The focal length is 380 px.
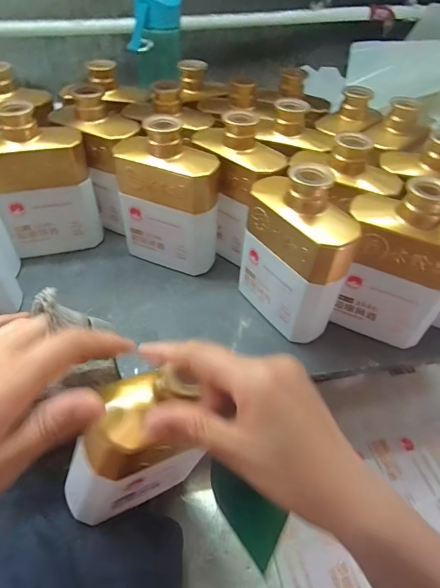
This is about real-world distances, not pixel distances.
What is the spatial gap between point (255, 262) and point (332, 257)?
0.327 ft

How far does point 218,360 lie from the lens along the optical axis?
0.676 feet

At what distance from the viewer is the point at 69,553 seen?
0.292 metres

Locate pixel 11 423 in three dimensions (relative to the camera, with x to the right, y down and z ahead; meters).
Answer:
(-0.098, 0.061, 0.176)

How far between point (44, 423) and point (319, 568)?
32.7cm

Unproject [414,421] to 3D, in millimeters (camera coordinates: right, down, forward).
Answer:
(250, 163, 481)

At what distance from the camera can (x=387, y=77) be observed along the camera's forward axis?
0.760m

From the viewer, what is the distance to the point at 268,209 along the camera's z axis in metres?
0.343

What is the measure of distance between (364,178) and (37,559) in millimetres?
435

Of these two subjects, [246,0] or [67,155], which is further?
[246,0]

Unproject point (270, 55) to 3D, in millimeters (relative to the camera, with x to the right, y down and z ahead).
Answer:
(106, -499, 794)

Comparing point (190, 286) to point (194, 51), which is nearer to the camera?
point (190, 286)

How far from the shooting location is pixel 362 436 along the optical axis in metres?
0.463

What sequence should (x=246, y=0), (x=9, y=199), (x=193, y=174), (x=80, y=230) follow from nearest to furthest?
(x=193, y=174) < (x=9, y=199) < (x=80, y=230) < (x=246, y=0)

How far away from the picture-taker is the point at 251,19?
677 mm

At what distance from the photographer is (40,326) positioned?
0.205 m

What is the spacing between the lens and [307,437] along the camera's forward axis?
0.192 metres

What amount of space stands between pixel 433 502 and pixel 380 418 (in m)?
0.102

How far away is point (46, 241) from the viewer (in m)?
0.468

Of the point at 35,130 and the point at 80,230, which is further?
the point at 80,230

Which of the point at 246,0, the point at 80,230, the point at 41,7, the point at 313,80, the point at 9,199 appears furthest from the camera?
the point at 313,80

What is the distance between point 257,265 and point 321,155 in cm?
13.8

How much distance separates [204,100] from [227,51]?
1.065ft
